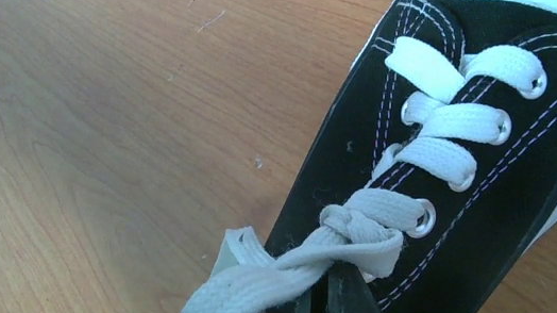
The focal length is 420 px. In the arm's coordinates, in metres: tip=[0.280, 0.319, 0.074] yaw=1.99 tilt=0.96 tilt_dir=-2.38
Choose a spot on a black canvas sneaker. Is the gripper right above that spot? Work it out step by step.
Black canvas sneaker: pixel (493, 91)
Spot straight below the gripper: (396, 302)
Offset right in the image ≈ 0.044 m
Offset up in the image ≈ 0.047 m
Image right, in the arm's axes = (cos(yaw), sin(yaw)) = (cos(1.99), sin(1.99)) = (-0.407, 0.913)
Image up, in the arm's axes = (-sin(yaw), cos(yaw)) = (-0.913, -0.407)
Move = offset right · image right + offset up · image up = 0.044 · (-0.407, 0.913) + 0.047 · (-0.913, -0.407) = (-0.061, 0.021) m
Target = tip + move = (0.280, 0.319) + (-0.061, 0.021) = (0.219, 0.340) m
Length of the move = √((-0.061)² + 0.021²) = 0.065 m
Lined up (within 0.02 m)? 0.065 ≥ 0.02, so no
